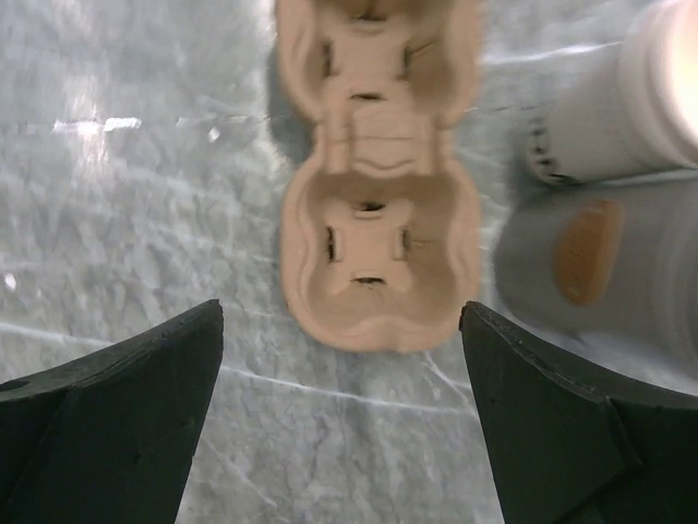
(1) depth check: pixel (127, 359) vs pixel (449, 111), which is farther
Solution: pixel (449, 111)
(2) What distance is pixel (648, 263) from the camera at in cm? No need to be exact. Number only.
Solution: 19
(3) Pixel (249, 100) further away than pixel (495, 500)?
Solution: No.
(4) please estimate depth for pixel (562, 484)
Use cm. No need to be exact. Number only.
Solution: 8
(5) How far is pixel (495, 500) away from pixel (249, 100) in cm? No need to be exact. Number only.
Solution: 34
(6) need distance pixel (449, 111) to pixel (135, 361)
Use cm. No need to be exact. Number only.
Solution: 19
